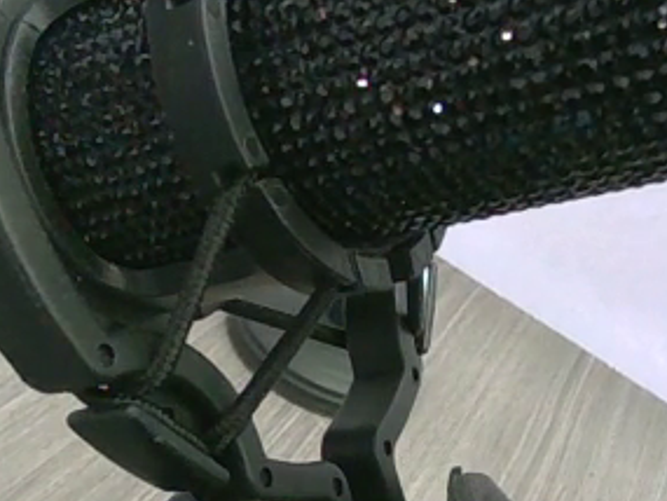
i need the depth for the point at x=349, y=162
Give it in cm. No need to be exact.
11

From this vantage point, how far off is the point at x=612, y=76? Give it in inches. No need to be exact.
4

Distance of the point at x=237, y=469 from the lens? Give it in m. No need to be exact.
0.12

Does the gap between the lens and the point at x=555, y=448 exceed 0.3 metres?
Yes.

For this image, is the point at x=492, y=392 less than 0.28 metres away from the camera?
No.

